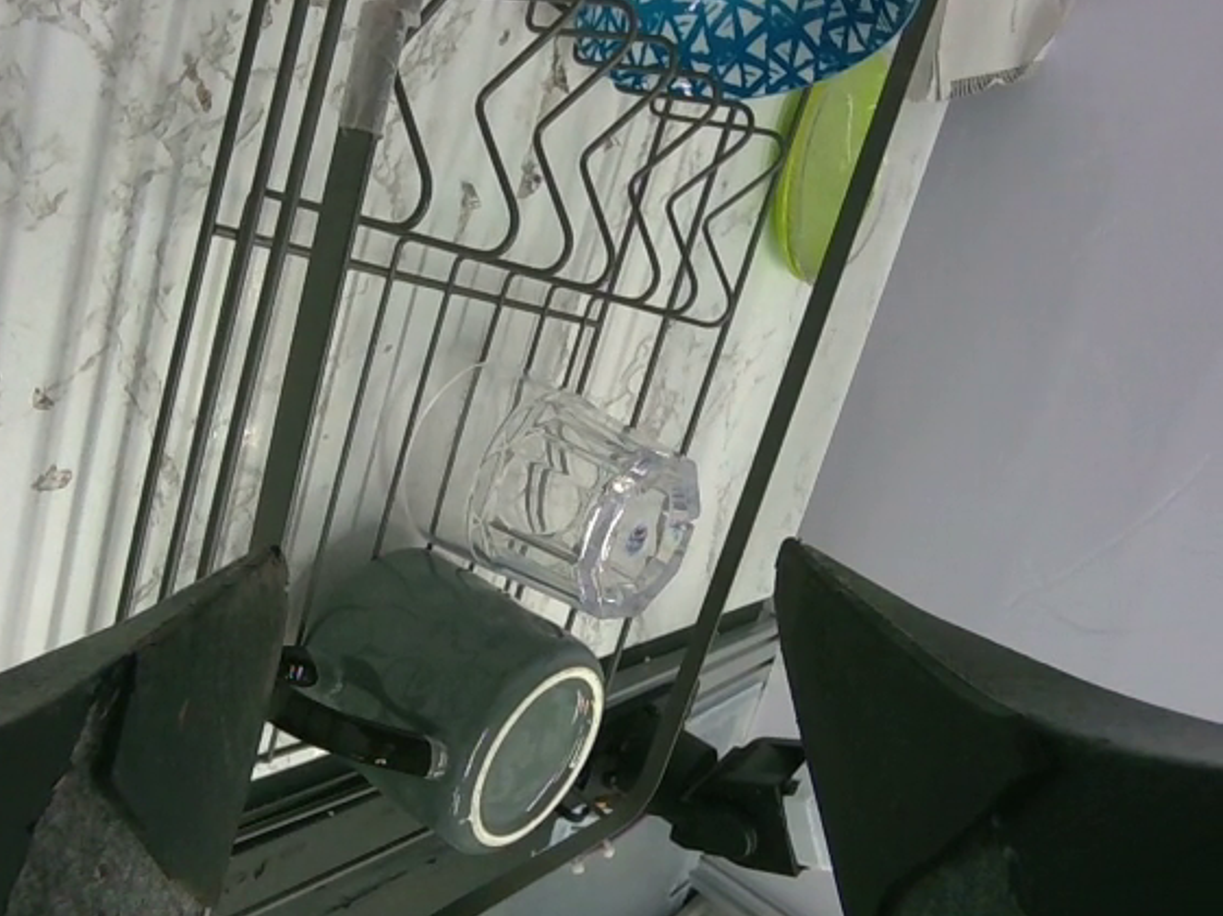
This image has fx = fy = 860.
Of the dish rack and the blue patterned bowl, which one is farther from the camera?
=> the dish rack
The dark grey mug length?
=> 0.118 m
Teleop here, how wide is the dark grey mug so I can set the jaws?
=> 0.080 m
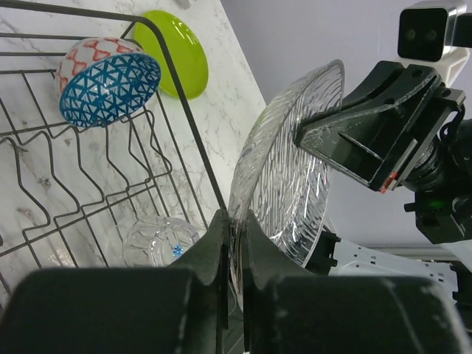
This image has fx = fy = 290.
Of the dish rack and the plate at (189, 58), which one is farther from the camera?
=> the plate
Teleop here, how wide is the bowl at (105, 77) so I can set the jaws?
=> 0.113 m
